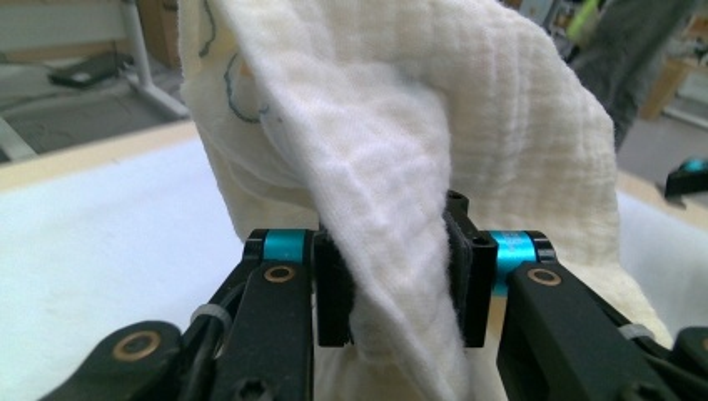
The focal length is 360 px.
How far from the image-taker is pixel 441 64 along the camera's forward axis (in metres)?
0.108

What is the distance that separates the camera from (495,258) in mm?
79

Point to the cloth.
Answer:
(434,126)

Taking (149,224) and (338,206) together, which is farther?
(149,224)

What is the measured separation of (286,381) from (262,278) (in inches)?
1.04

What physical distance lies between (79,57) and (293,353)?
2462 mm

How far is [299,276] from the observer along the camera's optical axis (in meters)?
0.072

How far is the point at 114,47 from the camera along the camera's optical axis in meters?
1.856

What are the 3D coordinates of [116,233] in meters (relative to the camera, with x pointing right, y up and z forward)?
(-0.172, -0.023, 0.260)

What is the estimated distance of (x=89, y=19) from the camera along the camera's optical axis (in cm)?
146.8

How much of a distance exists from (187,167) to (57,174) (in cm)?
10.2

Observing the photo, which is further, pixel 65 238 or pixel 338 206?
pixel 65 238

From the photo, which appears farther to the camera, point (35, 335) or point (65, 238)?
point (65, 238)

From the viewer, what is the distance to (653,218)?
1.222 feet

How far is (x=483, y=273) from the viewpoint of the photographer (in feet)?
0.261

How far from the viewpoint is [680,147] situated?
7.245 feet

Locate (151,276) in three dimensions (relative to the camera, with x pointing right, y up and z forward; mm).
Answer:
(-133, -50, 236)

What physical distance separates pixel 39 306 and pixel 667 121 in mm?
3440
